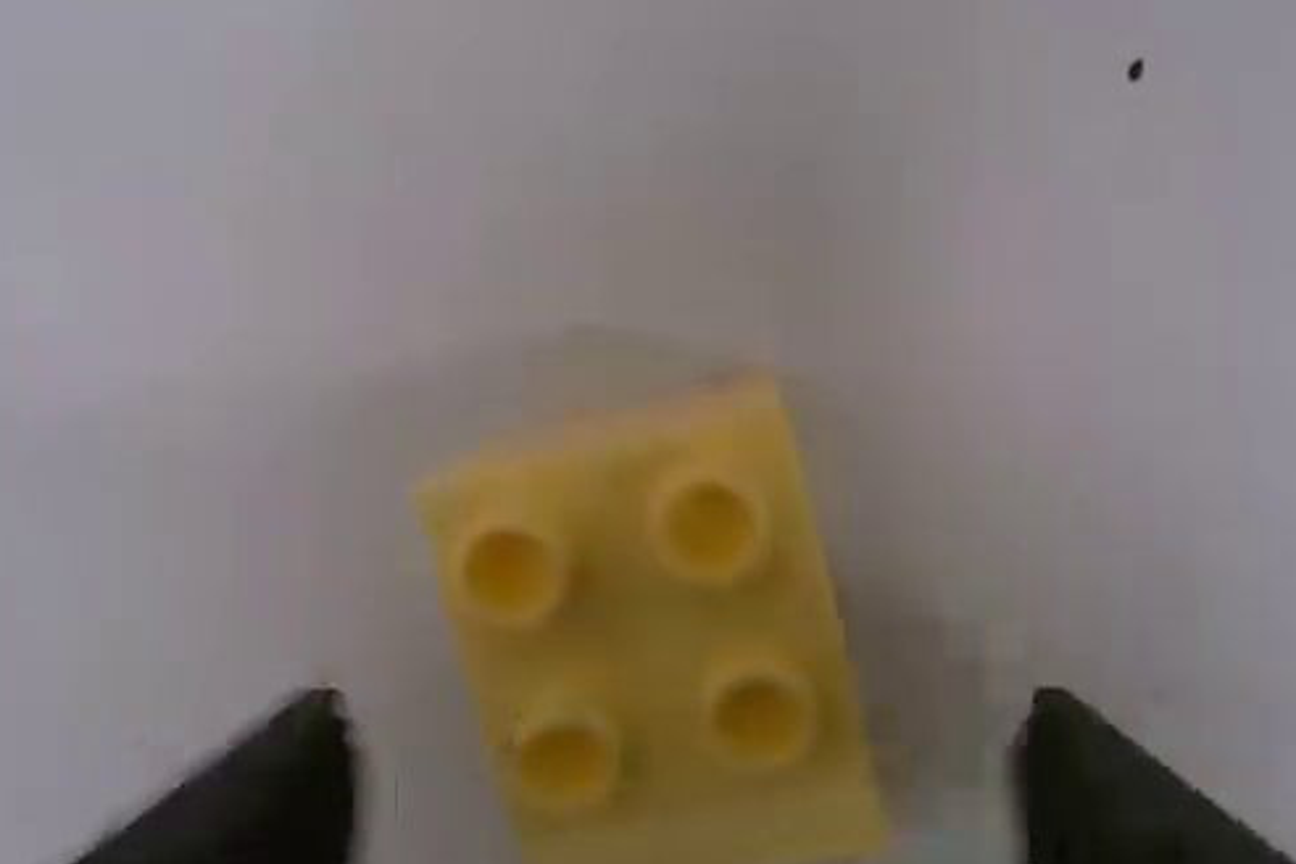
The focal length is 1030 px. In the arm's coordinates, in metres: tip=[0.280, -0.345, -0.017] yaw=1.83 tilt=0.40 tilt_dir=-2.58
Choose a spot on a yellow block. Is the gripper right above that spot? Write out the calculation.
Yellow block: pixel (654, 657)
Going straight down, the gripper lands at: (675, 749)
Offset right in the image ~ 0.000 m
Offset up in the image ~ 0.012 m
Image right, in the arm's axes = (cos(yaw), sin(yaw)) = (cos(1.83), sin(1.83)) = (-0.256, 0.967)
Image up, in the arm's axes = (-sin(yaw), cos(yaw)) = (-0.967, -0.256)
Move = offset right * image right + offset up * image up = 0.000 * (-0.256, 0.967) + 0.012 * (-0.967, -0.256) = (-0.012, -0.003) m
Goal = tip + move = (0.280, -0.345) + (-0.012, -0.003) = (0.268, -0.348) m
Distance to move = sqrt((-0.012)**2 + (-0.003)**2) = 0.012 m
Lined up (within 0.02 m)? 0.012 < 0.02, so yes
